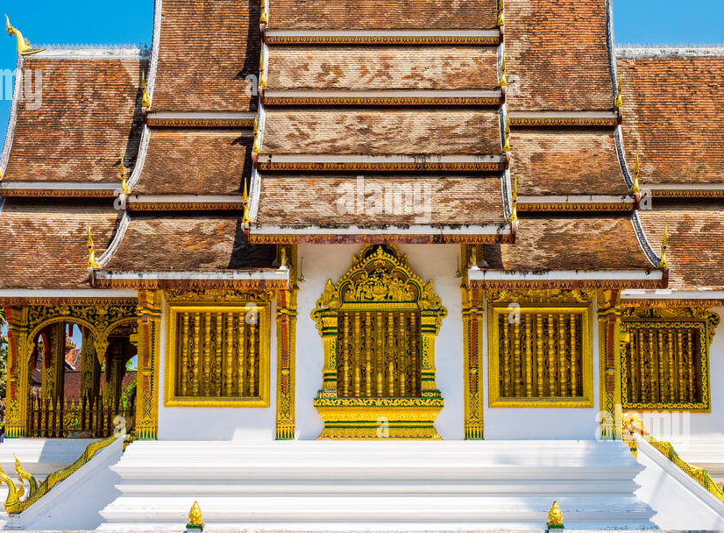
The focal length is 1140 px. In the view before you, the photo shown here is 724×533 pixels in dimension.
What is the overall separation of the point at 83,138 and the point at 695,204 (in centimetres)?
1103

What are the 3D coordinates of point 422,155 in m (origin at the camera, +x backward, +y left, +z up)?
(-17.61, -0.93, 1.72)

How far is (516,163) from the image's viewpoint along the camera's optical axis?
19.1 meters

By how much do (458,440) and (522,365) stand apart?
1.54 m

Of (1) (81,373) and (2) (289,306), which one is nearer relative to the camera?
(2) (289,306)

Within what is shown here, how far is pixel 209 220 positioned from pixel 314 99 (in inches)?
103

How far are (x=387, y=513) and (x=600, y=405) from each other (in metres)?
3.72

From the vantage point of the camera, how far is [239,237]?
708 inches

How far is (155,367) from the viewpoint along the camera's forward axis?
1759cm

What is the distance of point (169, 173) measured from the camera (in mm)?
18785

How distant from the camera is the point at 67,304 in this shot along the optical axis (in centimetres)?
1912

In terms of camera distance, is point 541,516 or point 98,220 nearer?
point 541,516

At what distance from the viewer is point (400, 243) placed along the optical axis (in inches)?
675

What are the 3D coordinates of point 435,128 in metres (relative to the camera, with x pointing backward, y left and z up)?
(-18.33, -1.18, 2.24)

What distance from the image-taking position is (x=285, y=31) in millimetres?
19412

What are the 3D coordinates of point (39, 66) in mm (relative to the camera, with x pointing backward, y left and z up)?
(-21261, 6032, 3743)

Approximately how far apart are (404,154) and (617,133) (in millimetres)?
4183

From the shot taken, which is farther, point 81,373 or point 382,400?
point 81,373

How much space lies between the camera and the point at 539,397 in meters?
17.6

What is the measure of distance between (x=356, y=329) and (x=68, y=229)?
5.47 meters

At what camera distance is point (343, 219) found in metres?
16.8
